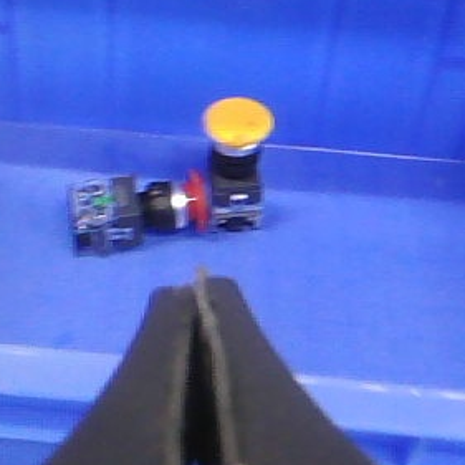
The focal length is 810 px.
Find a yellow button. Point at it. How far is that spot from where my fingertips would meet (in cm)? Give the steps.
Where the fingertips would meet: pixel (196, 343), depth ≈ 11.7 cm
Yellow button: pixel (239, 123), depth ≈ 44.3 cm
Ahead = object depth − fingertip depth = 44.3 − 11.7 = 32.6 cm
Right of the fingertips ≈ 2.5 cm
Down from the fingertips ≈ -3.2 cm
Total distance = √(ahead² + right² + down²) = √(32.6² + 2.5² + (-3.2)²) = 32.9 cm
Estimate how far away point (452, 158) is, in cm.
53.0
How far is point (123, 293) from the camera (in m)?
0.438
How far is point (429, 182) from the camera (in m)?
0.516
